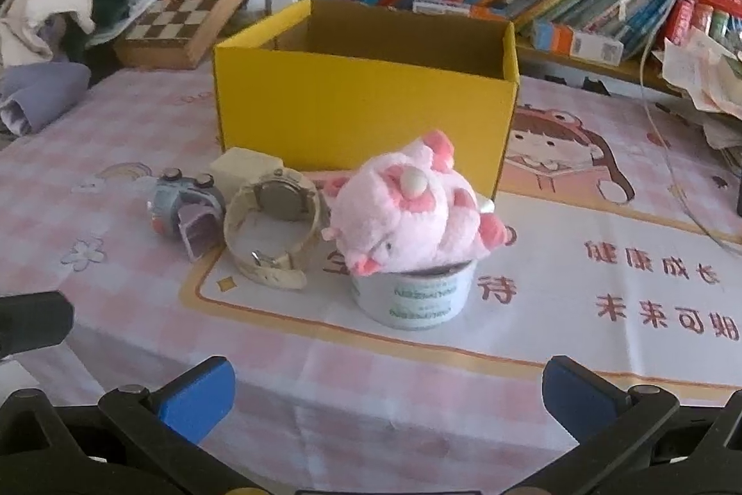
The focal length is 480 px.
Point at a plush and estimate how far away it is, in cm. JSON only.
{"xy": [403, 211], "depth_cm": 22.7}
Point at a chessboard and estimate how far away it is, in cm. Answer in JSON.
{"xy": [172, 35], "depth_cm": 58.4}
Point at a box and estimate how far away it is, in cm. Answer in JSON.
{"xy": [329, 84], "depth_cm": 34.0}
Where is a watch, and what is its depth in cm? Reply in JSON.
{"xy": [282, 194], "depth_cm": 34.4}
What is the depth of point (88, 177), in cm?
39.6
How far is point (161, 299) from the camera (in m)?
0.294
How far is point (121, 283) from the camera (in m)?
0.301
